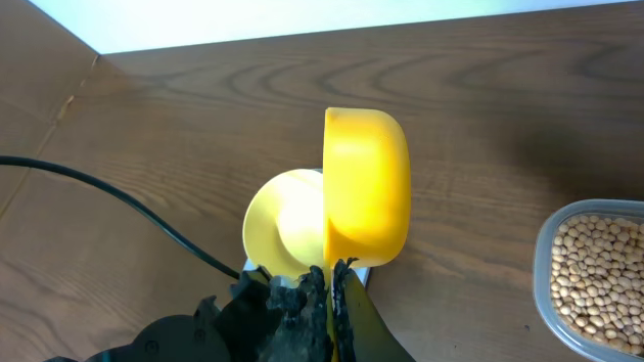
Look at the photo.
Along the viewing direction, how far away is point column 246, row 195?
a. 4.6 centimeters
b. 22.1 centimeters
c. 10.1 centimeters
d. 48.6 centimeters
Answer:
d
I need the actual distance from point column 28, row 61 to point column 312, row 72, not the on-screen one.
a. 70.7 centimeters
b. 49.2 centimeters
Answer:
a
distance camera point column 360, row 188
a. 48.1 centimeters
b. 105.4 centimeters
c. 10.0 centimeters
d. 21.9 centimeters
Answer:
c
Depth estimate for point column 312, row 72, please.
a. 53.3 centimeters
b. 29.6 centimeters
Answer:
a
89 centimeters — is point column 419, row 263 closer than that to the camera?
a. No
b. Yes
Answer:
b
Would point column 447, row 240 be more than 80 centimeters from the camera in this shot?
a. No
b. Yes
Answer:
a
